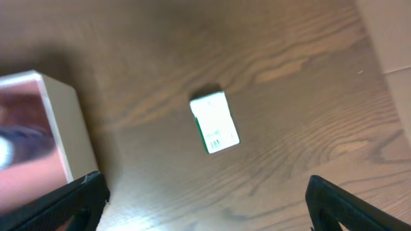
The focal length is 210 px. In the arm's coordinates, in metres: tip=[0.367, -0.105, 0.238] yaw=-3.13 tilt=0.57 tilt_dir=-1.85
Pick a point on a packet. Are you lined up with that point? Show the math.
Packet: pixel (215, 122)
Spot straight below the gripper: (176, 153)
Error right in the image ≈ 0.057 m
Error up in the image ≈ 0.050 m
Image right, in the arm's axes = (cos(yaw), sin(yaw)) = (cos(-3.13), sin(-3.13)) = (-1.000, -0.012)
Image up, in the arm's axes = (-sin(yaw), cos(yaw)) = (0.012, -1.000)
Move = error right × image right + error up × image up = 0.057 × (-1.000, -0.012) + 0.050 × (0.012, -1.000) = (-0.056, -0.051) m
Target = tip + move = (0.367, -0.105) + (-0.056, -0.051) = (0.311, -0.156) m
Length of the move = √((-0.056)² + (-0.051)²) = 0.076 m
Lined up (within 0.02 m)? 0.076 ≥ 0.02, so no
